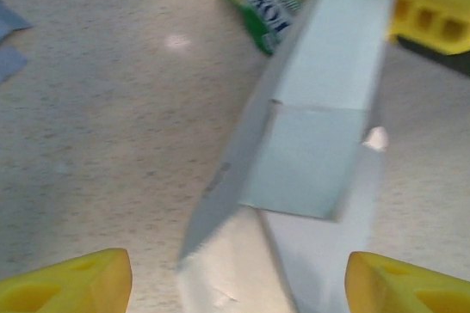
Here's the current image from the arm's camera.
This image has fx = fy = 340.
To be in line with the box at x=311, y=138, the fingertips should slide 19 millimeters to the right.
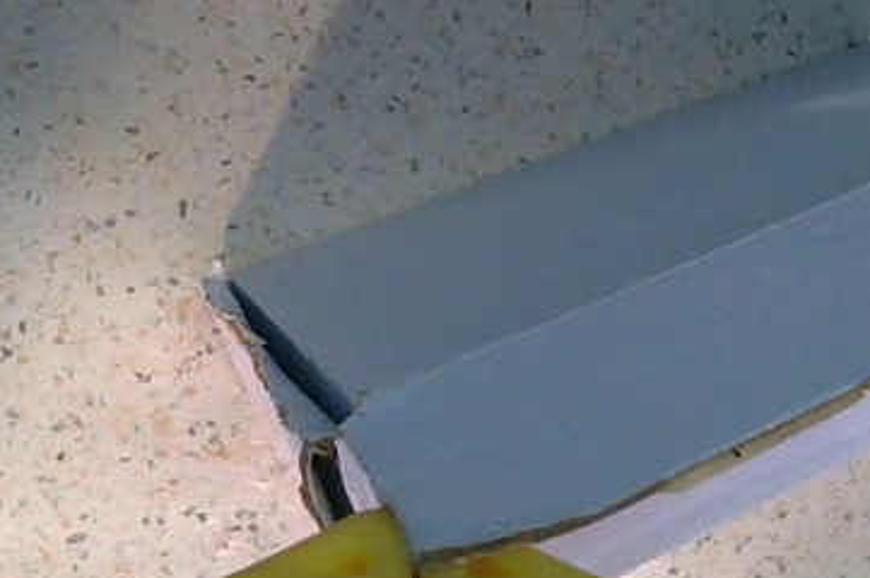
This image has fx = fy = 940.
To be in line with the paper box at x=719, y=350, the fingertips should slide 33 millimeters to the right.
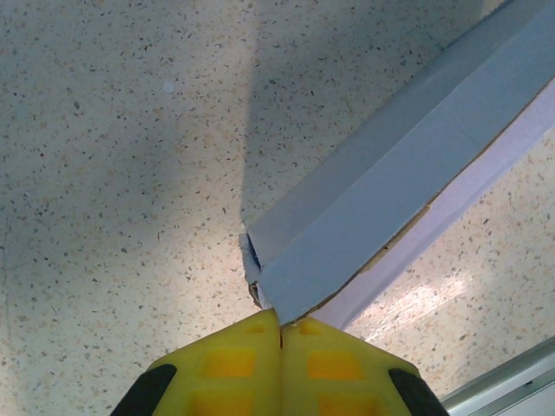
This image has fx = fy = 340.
To be in line with the box at x=390, y=191, the fingertips should slide 32 millimeters to the right.
